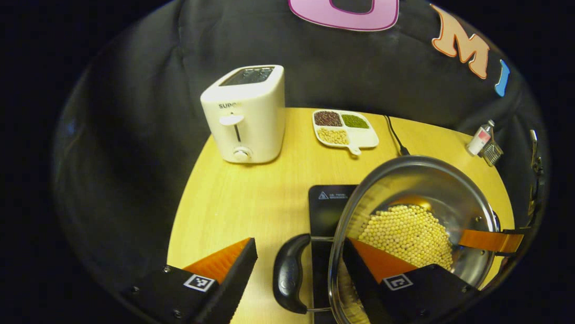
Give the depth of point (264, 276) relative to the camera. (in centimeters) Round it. 18 centimeters
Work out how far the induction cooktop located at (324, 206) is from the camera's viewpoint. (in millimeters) 207 millimeters
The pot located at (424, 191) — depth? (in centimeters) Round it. 18 centimeters
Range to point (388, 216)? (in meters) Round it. 0.18 meters
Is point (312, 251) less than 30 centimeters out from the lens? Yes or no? yes
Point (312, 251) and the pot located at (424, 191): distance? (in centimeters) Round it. 18 centimeters
